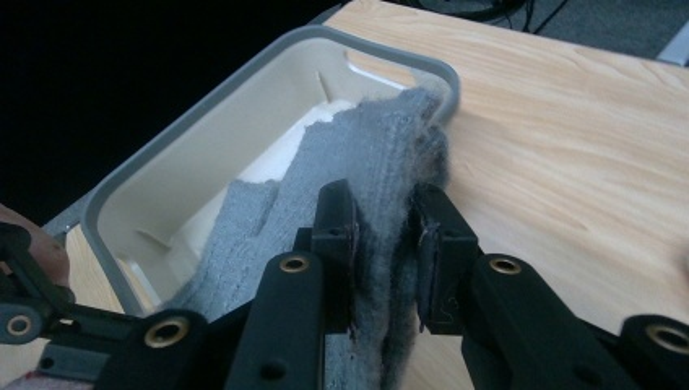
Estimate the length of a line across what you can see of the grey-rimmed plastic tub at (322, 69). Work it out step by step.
Physical span ~ 28.1 cm
Edges: (95, 252), (404, 52)
Span in the image = sqrt((404 - 95)**2 + (252 - 52)**2) = 368 px
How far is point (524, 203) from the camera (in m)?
0.27
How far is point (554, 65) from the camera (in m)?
0.34
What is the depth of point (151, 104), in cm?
73.5
